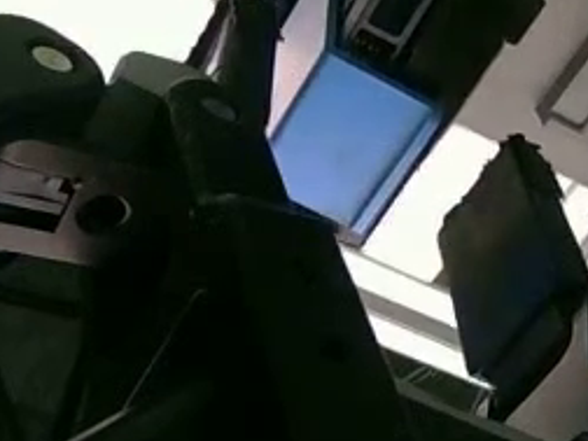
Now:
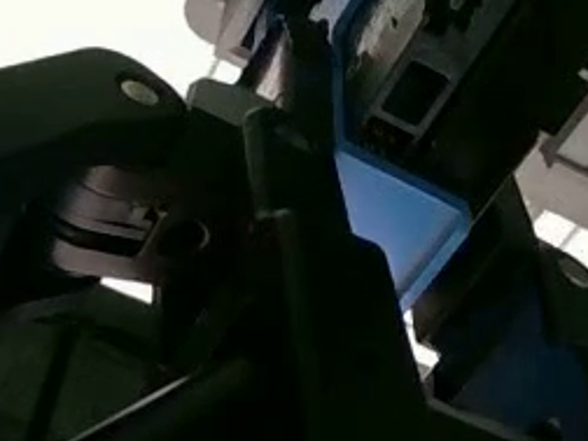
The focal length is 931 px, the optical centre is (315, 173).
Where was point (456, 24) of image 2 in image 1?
out of view
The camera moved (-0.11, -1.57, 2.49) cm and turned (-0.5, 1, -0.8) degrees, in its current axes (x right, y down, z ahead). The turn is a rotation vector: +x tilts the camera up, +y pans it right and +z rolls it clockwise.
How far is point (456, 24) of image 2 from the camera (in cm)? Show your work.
Same point in image 1: out of view, so can't triangulate
Depth by eye ≈ 11.0 cm
